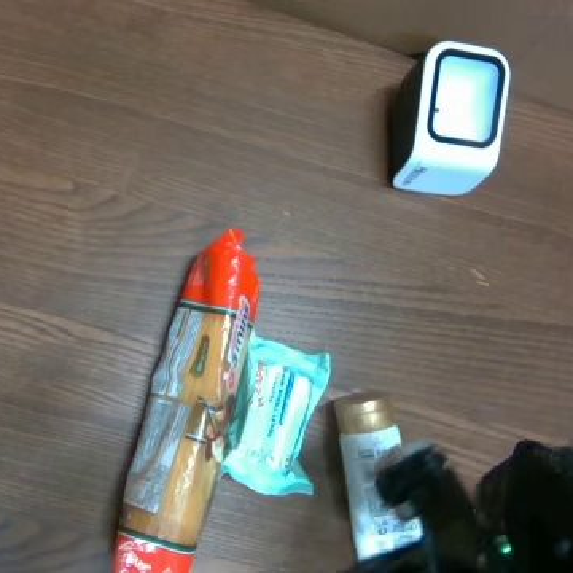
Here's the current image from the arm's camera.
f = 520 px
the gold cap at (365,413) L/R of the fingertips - Right
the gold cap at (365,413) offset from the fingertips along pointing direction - 27.5 centimeters
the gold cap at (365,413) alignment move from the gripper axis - Right 11.9 centimeters, down 21.5 centimeters
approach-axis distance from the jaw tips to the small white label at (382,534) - 21.5 centimeters
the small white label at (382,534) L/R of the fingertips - Right
